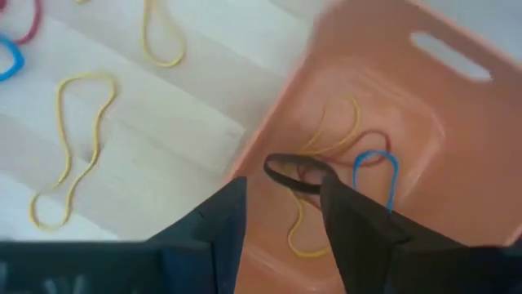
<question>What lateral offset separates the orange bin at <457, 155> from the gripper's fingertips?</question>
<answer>Right 0.128 m</answer>
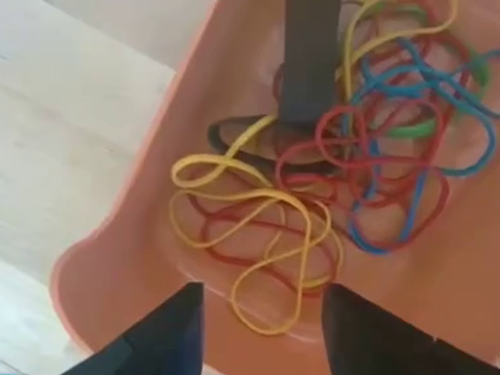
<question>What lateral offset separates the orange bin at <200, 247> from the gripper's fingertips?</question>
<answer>Left 0.024 m</answer>
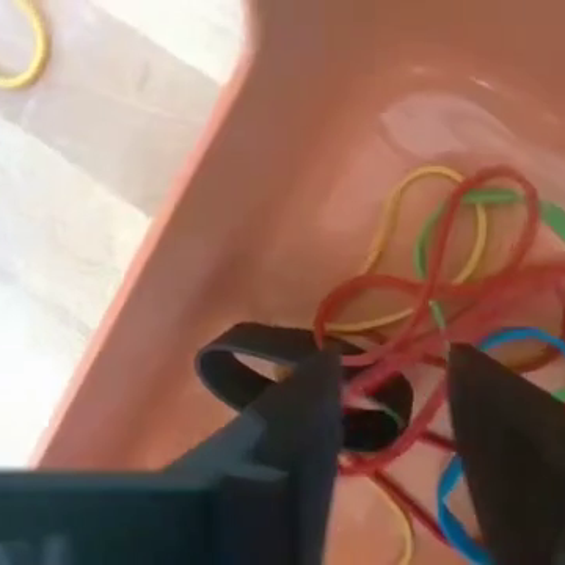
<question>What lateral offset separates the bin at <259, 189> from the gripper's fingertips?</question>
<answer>Left 0.034 m</answer>
